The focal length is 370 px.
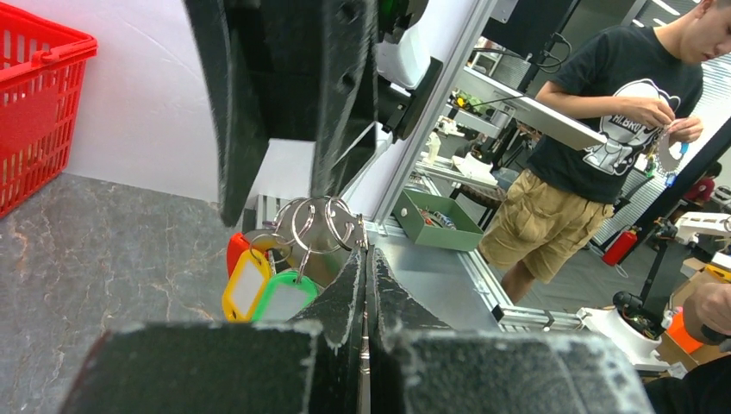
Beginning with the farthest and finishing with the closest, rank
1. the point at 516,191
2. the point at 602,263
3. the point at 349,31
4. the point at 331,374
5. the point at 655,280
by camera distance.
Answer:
the point at 602,263 → the point at 516,191 → the point at 655,280 → the point at 349,31 → the point at 331,374

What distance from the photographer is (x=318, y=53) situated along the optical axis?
20.5 centimetres

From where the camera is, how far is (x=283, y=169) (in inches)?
32.35

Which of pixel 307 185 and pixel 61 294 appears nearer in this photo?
pixel 61 294

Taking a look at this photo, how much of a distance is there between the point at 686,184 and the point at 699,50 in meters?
3.18

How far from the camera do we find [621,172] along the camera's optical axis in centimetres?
123.4

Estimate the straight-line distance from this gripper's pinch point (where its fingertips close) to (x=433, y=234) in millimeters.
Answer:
780

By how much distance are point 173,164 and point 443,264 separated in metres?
0.63

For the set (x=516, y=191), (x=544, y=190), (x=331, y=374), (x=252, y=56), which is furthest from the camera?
(x=516, y=191)

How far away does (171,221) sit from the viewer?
66.4 centimetres

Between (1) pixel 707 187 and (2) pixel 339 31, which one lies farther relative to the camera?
(1) pixel 707 187

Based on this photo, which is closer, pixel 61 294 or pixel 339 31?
pixel 339 31

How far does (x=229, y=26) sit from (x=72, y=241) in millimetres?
537

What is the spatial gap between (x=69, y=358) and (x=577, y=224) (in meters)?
1.48

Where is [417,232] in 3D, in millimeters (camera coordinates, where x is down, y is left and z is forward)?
(60, -112, 906)

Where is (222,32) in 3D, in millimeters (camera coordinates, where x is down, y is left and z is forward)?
(-89, 75, 188)

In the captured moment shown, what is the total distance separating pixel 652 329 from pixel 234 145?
969 mm

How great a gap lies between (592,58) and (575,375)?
140.6cm

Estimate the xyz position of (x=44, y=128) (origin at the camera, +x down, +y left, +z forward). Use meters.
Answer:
(-0.116, 0.481, 0.542)

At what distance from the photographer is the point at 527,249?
1469 mm

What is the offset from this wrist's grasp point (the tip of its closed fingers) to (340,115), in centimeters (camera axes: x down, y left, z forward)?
(-6.6, 1.4, 4.2)

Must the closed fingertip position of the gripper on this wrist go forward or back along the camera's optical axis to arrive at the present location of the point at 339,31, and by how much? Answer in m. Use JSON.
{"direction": "forward", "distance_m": 0.030}

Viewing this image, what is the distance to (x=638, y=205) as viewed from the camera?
3.70 metres

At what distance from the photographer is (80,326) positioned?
0.45 m

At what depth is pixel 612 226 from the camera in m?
3.87

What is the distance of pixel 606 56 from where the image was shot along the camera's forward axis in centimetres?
114.6

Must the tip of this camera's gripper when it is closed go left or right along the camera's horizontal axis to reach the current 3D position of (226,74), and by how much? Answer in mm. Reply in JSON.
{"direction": "left", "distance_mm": 75}
